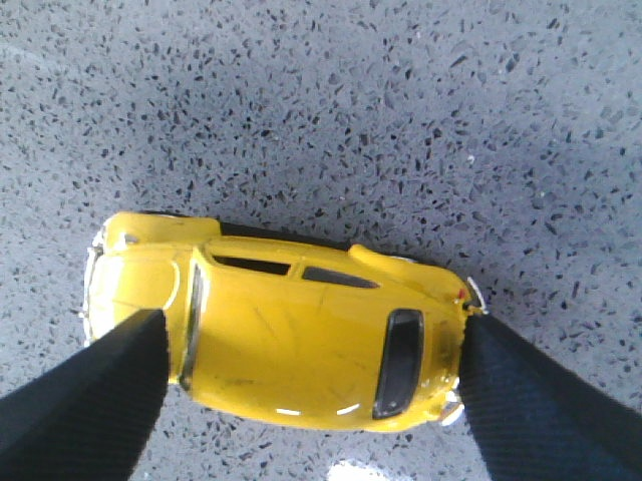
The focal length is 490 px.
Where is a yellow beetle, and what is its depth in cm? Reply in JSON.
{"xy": [302, 335], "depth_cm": 10.9}
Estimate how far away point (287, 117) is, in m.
0.15
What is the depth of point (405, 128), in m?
0.14
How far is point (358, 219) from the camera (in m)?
0.15
